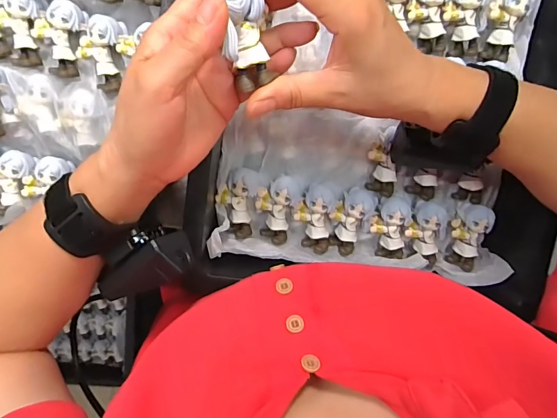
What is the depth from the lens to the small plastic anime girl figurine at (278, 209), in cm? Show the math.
Opposite edges: (296, 177), (272, 243)
Actual span across the view ≈ 6.4 cm
Apparent span = √((296 − 272)² + (243 − 177)²) = 70 px
Focal length ≈ 390 px
Depth = focal length × actual span / apparent span = 390 × 6.4 / 70 = 35.7 cm
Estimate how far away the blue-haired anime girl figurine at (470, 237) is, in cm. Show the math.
Opposite edges: (481, 204), (453, 264)
Actual span across the view ≈ 6.4 cm
Apparent span = √((481 − 453)² + (264 − 204)²) = 66 px
Depth = focal length × actual span / apparent span = 390 × 6.4 / 66 = 37.8 cm
